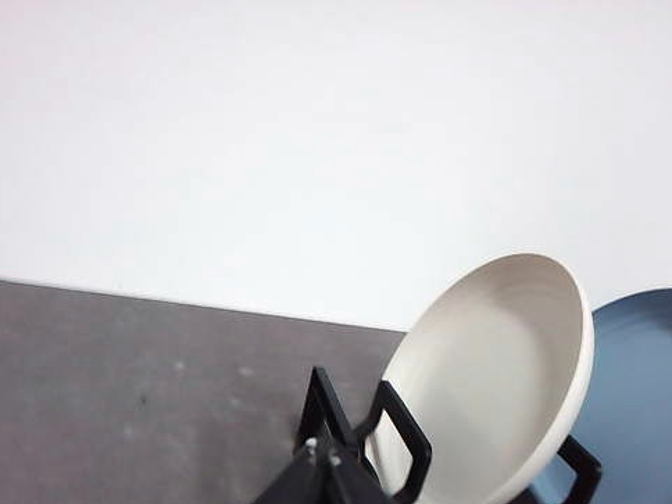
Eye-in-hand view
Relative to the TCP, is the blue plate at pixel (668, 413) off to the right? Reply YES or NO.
YES.
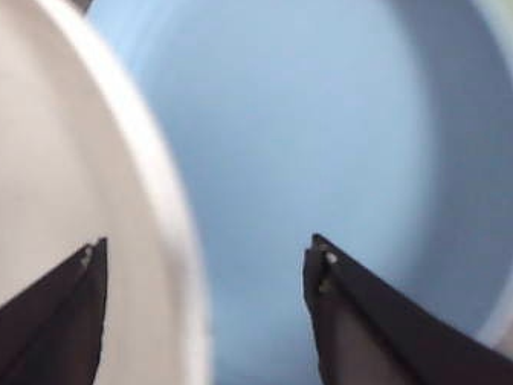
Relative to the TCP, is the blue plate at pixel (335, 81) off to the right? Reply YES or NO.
YES.
